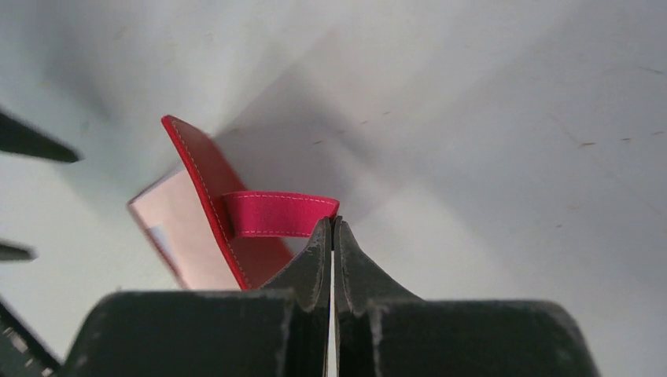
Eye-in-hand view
How far from the camera would you say the cover at (197, 177) is in cm?

The depth is 15.6cm.

Measure how far point (99, 212) and the cover at (197, 177) are from each other. Answer in cm.

Looks like 15.0cm.

What distance separates point (176, 245) from point (208, 76) in cm?

They're about 11.1cm apart.

For point (99, 212) and point (458, 283), whose distance to the camera is larger?

Farther: point (99, 212)

Quick one: depth of point (584, 86) in cm?

The camera is 18.8cm from point (584, 86).

what is distance of point (208, 76) to the camera
Answer in cm.

Depth: 22.1cm.

Measure how much further back point (40, 238) is relative to point (176, 245). Answer in cm.

Roughly 5.2cm.

Compute the depth of point (499, 23) in camera coordinates. Answer in cm.

Roughly 19.0cm.

